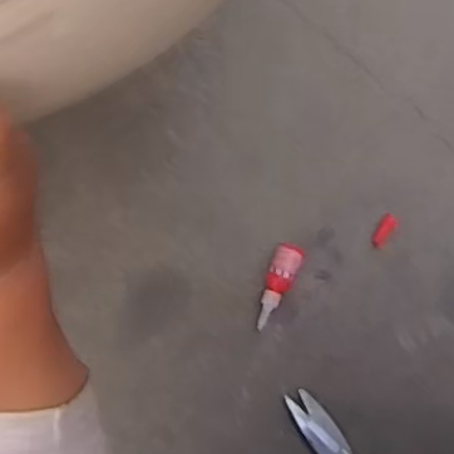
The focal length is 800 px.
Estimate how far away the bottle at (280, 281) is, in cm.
80.0
